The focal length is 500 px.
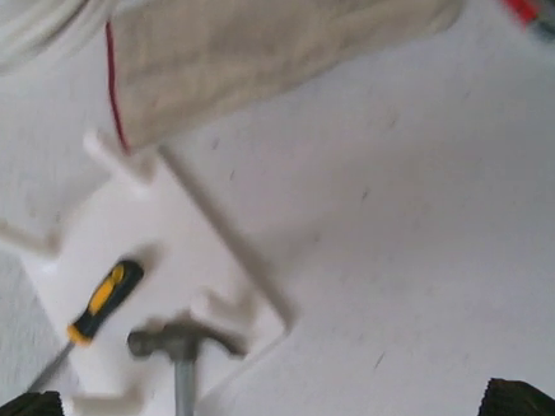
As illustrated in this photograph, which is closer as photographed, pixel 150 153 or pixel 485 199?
pixel 485 199

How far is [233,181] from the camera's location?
326mm

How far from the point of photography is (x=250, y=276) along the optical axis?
0.29 metres

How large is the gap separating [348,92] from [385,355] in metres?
0.17

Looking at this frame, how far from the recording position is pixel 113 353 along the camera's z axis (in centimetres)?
28.6

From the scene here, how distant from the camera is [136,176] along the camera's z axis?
316 mm

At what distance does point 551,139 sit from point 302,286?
164 mm

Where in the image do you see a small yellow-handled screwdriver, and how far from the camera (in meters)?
(99,302), 0.281 meters

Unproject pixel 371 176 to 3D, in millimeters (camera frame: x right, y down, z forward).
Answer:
(56, -19, 304)

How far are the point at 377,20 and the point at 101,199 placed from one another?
21.9cm

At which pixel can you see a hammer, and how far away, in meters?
(180, 375), 0.267 meters

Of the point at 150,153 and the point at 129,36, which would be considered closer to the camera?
the point at 150,153

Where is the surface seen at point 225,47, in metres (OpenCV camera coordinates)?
(-0.036, -0.110, 0.348)

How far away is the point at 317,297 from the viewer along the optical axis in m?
0.28

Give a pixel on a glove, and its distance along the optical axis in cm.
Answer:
(274, 32), 33.9 cm

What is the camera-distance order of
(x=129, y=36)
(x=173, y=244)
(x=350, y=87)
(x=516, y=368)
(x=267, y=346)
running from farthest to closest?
(x=129, y=36) > (x=350, y=87) > (x=173, y=244) > (x=267, y=346) > (x=516, y=368)

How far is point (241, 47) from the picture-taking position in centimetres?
34.3

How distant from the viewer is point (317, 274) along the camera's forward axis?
28.9 cm

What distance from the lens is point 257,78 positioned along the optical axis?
33.0cm

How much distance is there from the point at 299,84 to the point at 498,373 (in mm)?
214
